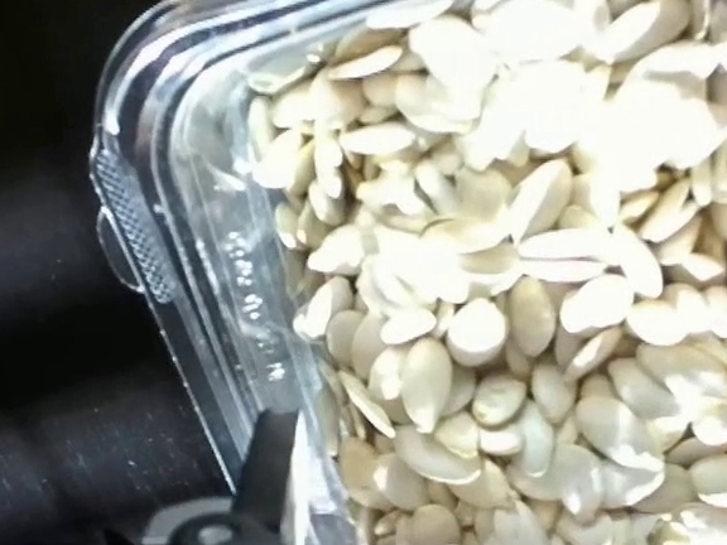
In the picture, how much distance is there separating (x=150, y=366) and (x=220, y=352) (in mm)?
83

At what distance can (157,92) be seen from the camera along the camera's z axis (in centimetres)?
18.1

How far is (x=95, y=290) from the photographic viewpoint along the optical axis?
27.2cm

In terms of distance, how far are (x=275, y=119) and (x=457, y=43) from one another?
0.040 m

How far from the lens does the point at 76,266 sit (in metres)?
0.269

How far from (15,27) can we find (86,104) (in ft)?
0.080

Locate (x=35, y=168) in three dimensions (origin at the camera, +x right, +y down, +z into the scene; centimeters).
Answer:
(-8.9, -2.8, 25.6)

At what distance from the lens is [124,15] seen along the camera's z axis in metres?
0.237

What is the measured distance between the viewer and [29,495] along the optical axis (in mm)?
306

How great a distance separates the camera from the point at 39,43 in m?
0.242

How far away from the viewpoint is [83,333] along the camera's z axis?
0.278 m

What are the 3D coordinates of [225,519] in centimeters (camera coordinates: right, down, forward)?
(-1.7, 3.1, 11.6)

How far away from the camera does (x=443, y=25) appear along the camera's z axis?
179 millimetres

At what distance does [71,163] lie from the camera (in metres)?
0.255

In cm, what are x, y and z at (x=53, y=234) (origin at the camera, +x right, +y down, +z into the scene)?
(-8.7, -1.1, 26.5)
